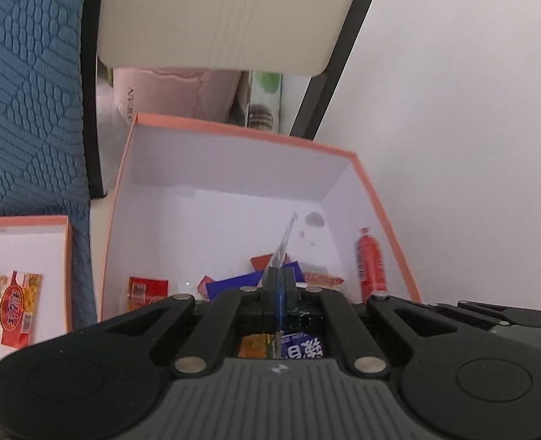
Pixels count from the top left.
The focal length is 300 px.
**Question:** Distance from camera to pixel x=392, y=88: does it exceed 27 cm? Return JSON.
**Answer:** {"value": true}

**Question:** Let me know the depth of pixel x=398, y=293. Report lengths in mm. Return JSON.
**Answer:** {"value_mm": 306}

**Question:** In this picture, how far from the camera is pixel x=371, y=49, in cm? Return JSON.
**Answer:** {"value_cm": 53}

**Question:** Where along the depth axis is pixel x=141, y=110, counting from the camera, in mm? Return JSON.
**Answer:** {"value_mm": 884}

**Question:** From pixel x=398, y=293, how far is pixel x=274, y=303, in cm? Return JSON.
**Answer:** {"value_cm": 25}

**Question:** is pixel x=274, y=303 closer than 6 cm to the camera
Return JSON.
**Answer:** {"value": false}

